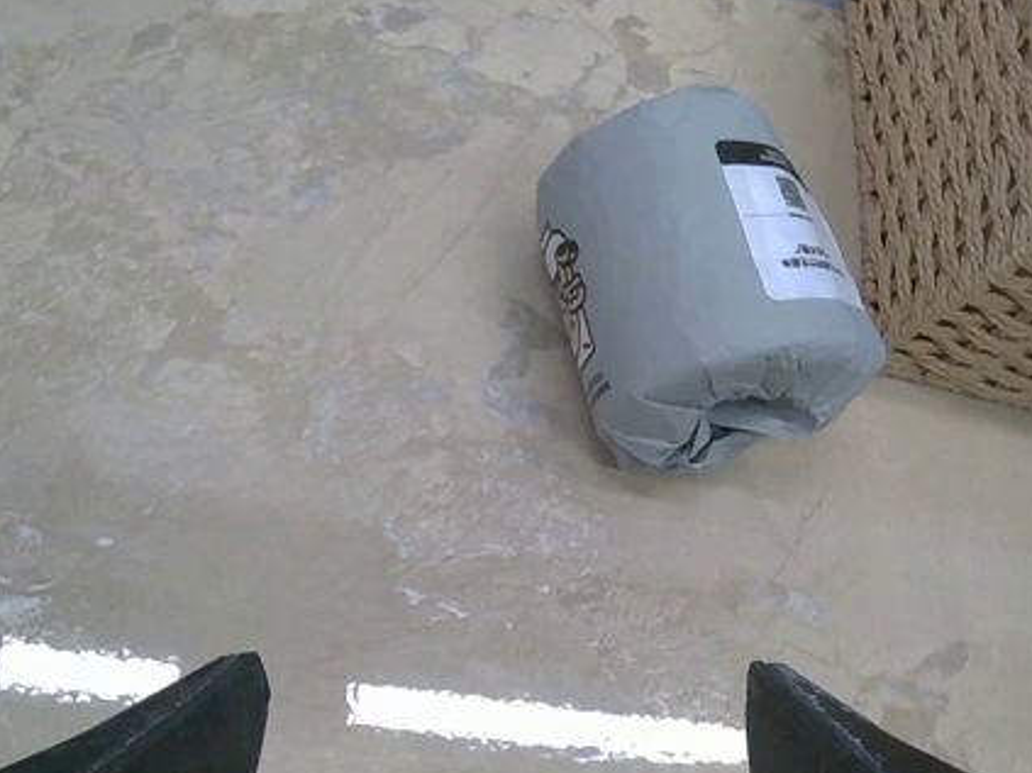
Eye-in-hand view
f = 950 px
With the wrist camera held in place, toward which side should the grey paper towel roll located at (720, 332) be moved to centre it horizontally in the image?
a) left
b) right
a

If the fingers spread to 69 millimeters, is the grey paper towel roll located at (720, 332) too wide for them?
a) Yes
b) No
a

